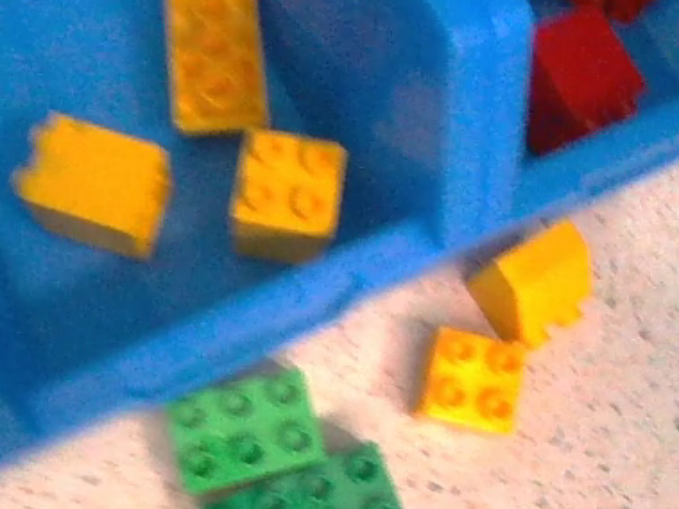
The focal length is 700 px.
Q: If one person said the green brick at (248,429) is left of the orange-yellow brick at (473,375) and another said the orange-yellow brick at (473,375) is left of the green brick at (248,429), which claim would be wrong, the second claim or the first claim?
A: the second claim
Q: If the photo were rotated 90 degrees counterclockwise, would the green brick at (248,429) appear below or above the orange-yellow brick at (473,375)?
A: below
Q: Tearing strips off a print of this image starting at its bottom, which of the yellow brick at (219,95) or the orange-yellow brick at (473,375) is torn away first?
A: the orange-yellow brick
